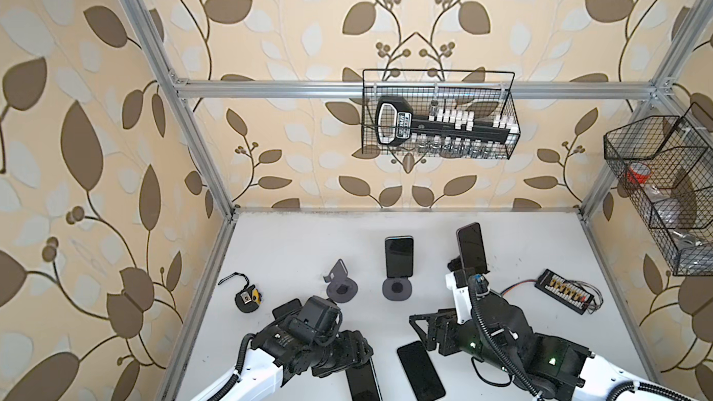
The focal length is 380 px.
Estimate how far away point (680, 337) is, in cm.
88.0
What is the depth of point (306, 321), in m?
0.637
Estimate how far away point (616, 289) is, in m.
1.091
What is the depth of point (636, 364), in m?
0.906
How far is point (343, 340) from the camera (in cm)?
73.1
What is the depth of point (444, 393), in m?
0.856
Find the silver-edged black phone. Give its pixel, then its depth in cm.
(427, 386), 85.6 cm
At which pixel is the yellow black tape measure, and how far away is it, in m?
(251, 297), 0.989 m
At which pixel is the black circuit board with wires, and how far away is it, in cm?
(562, 289), 101.7 cm
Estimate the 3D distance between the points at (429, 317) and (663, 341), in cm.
69.9
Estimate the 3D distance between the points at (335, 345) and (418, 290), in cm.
38.4
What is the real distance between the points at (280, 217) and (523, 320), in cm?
90.3
